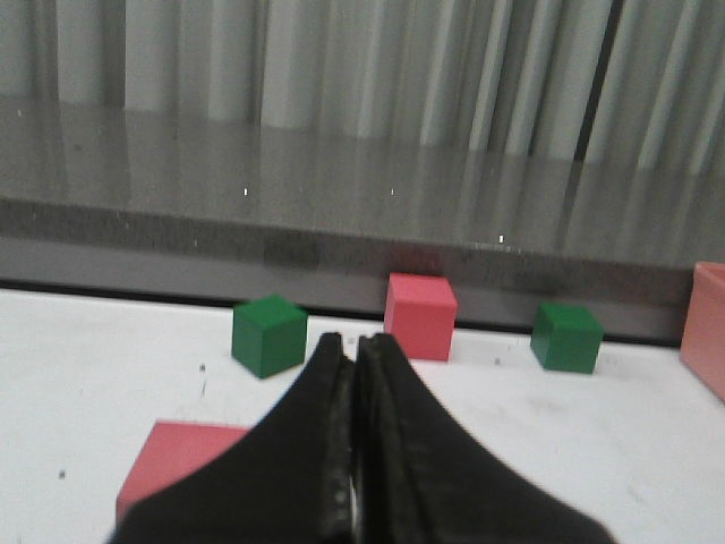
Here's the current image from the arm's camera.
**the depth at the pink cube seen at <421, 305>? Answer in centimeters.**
51.2 centimeters.

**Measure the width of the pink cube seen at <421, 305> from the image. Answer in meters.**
0.064 meters.

